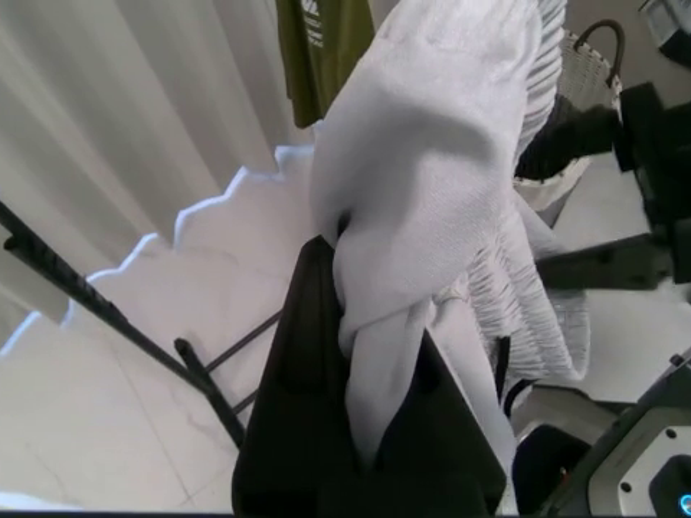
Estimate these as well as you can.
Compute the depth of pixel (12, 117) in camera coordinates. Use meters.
~1.023 m
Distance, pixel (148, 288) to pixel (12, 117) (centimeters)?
~61.3 cm
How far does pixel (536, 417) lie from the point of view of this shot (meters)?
~0.883 m
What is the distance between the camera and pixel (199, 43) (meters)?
~1.213 m
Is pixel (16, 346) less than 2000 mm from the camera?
yes
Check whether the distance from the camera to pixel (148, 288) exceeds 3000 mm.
no
